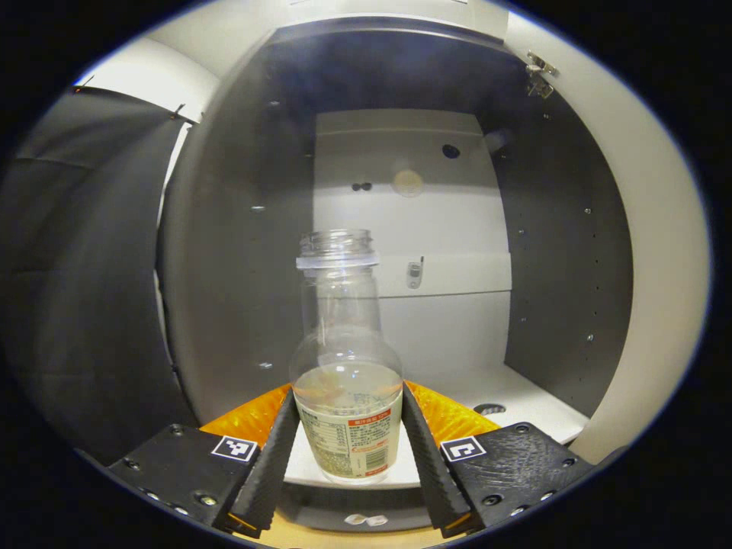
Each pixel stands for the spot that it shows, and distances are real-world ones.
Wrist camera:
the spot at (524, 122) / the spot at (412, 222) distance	28.7 cm.
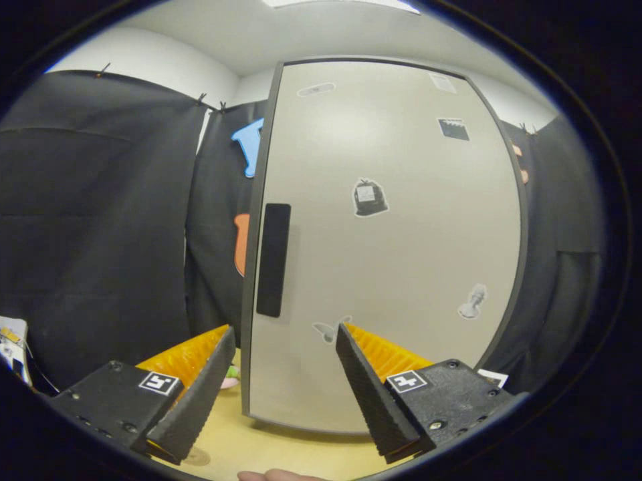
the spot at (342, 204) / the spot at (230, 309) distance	83.9 cm.
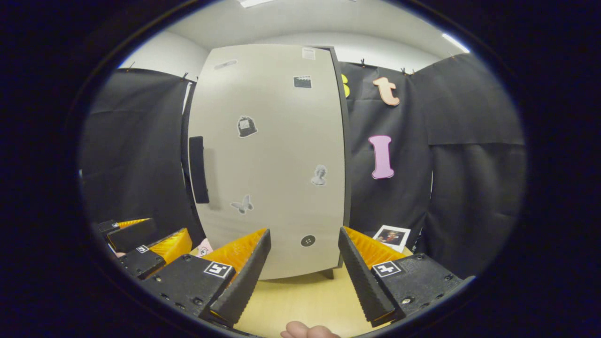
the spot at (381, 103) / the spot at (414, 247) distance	125.9 cm.
